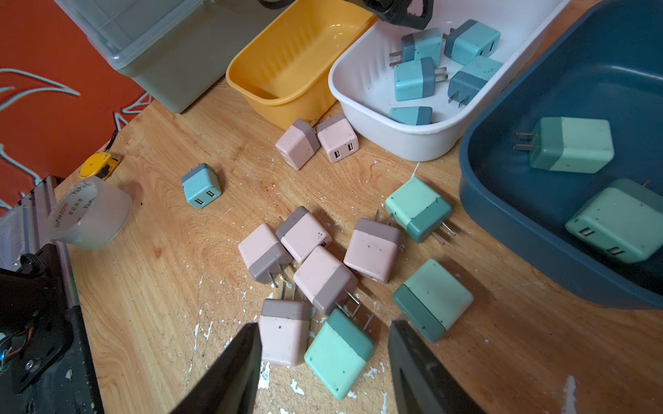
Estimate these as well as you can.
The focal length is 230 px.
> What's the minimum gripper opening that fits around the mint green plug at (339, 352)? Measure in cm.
The mint green plug at (339, 352) is roughly 4.0 cm across.
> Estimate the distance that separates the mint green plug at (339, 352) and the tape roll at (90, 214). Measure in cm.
The mint green plug at (339, 352) and the tape roll at (90, 214) are 38.0 cm apart.
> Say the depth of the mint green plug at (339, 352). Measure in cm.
From where the picture was taken, the mint green plug at (339, 352) is about 17.8 cm away.
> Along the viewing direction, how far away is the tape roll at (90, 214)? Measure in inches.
From the viewpoint of this photo, the tape roll at (90, 214) is 12.8 in away.
